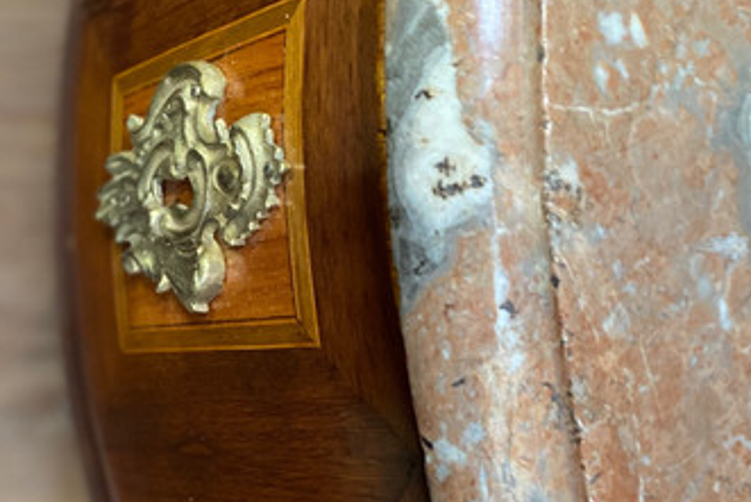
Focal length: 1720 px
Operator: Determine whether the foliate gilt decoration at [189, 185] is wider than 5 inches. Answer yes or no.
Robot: no
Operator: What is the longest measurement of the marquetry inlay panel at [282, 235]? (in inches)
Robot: 3.5
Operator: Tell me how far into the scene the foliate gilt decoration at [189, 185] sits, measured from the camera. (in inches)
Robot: 18.9
